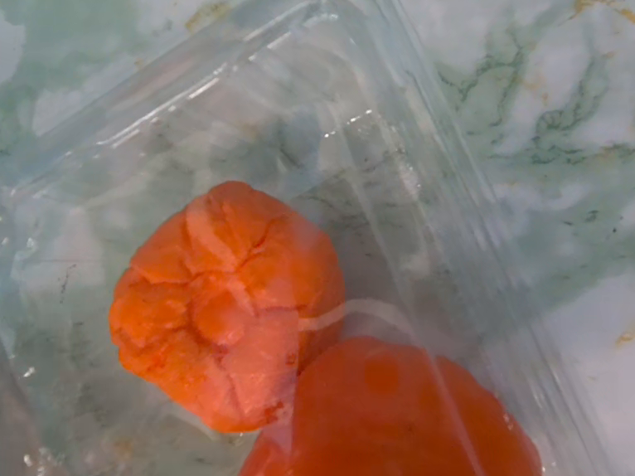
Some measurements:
**Question:** Determine whether the orange at pixel [230, 277] is down or up from the container at pixel [297, 101] in the image. Return JSON.
**Answer:** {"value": "down"}

**Question:** Is the orange at pixel [230, 277] thinner than 0.03 m in width? Return JSON.
**Answer:** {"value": false}

